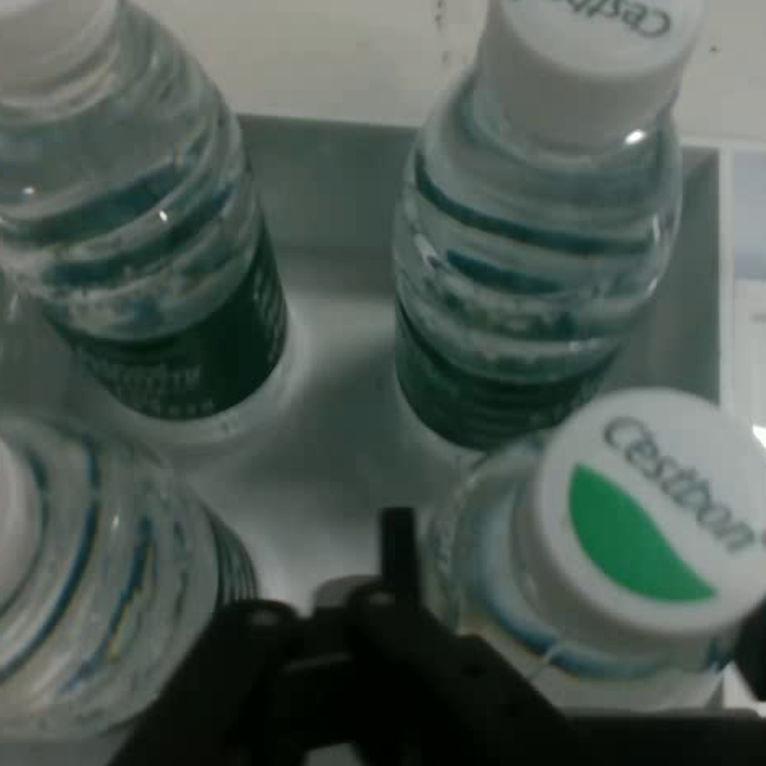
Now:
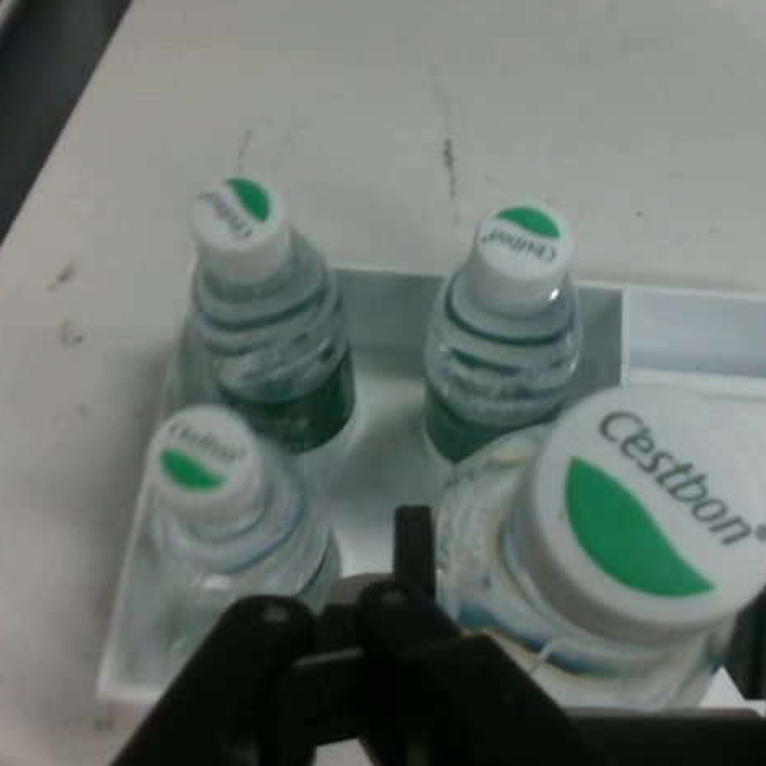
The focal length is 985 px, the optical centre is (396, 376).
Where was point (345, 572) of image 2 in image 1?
[276, 596]
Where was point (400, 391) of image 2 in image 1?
[360, 317]
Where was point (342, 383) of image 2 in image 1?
[258, 304]
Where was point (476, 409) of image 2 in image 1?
[481, 354]
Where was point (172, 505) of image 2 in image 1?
out of view
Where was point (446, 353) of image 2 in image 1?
[430, 258]
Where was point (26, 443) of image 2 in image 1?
out of view
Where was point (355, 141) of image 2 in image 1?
out of view
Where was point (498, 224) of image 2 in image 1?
out of view
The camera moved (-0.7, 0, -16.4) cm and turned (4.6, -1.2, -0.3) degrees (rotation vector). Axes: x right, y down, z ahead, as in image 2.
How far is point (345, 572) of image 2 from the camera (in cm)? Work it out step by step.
Same point in image 1: (276, 596)
Lens distortion: small
Corrected for the turn = (276, 596) rotated by (-4.6, 1.2, 0.3) degrees = (293, 680)
Shift in y = 680 - 572 = 108 px
Pixels from centre = 680 - 376 = 304 px
Depth = (focal length * move down - pixels from centre * move ahead) / shift = (985 * 0 - 304 * (-16.4)) / 108 = (0 - (-4985.6)) / 108 = 4985.6 / 108 = 46.2 cm
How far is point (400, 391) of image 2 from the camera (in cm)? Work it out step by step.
Same point in image 1: (360, 317)
Lens distortion: small
Corrected for the turn = (360, 317) rotated by (-4.6, 1.2, 0.3) degrees = (381, 396)
Shift in x = 381 - 400 = -19 px
Pixels from centre = 381 - 396 = -15 px
Depth = (focal length * move right - pixels from centre * move ahead) / shift = (985 * (-0.7) - (-15) * (-16.4)) / (-19) = (-689.5 - 246) / (-19) = -935.5 / (-19) = 49.2 cm
